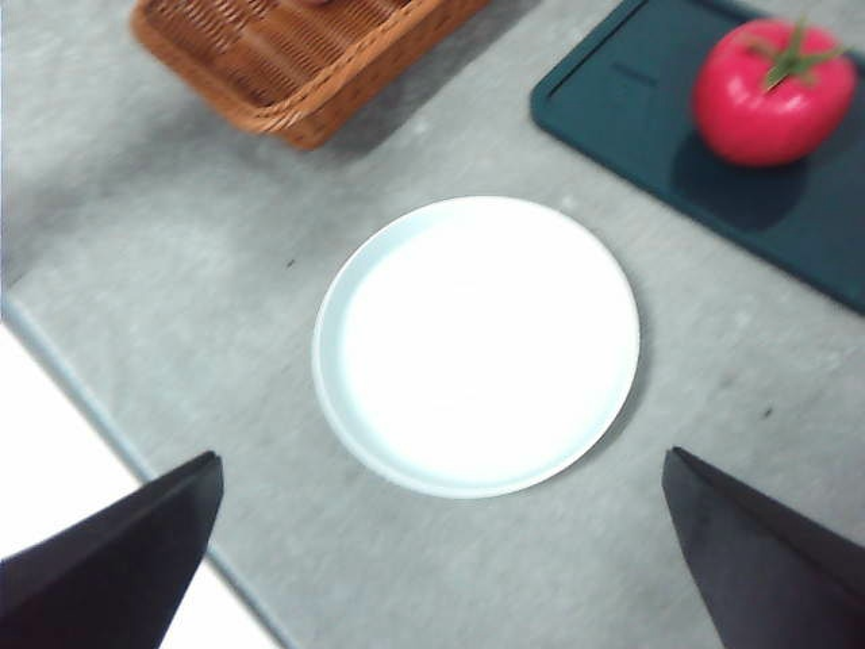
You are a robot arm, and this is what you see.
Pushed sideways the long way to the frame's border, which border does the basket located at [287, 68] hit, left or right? Right
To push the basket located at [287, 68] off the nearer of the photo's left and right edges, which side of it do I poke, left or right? Right
